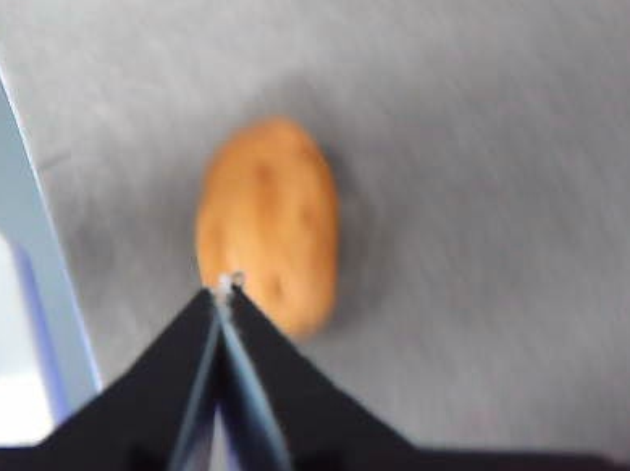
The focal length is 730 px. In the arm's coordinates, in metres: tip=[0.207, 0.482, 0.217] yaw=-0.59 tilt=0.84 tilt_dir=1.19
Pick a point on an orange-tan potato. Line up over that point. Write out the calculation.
Orange-tan potato: pixel (265, 223)
Where the gripper would land: (328, 425)
Error right in the picture ≈ -0.017 m
Error up in the picture ≈ 0.074 m
Picture right, in the arm's axes = (cos(yaw), sin(yaw)) = (cos(-0.59), sin(-0.59)) = (0.831, -0.556)
Picture up, in the arm's axes = (-sin(yaw), cos(yaw)) = (0.556, 0.831)
Move = error right × picture right + error up × picture up = -0.017 × (0.831, -0.556) + 0.074 × (0.556, 0.831) = (0.027, 0.071) m
Goal = tip + move = (0.207, 0.482) + (0.027, 0.071) = (0.234, 0.553) m
Length of the move = √(0.027² + 0.071²) = 0.076 m
Lined up before the move (within 0.02 m)? 0.076 ≥ 0.02, so no
